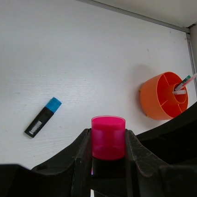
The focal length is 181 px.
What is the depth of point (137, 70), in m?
0.618
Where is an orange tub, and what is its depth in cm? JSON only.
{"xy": [151, 100], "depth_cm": 54.1}
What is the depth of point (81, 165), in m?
0.082
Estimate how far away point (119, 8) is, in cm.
61.2
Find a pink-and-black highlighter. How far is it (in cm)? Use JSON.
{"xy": [108, 146], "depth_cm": 13.4}
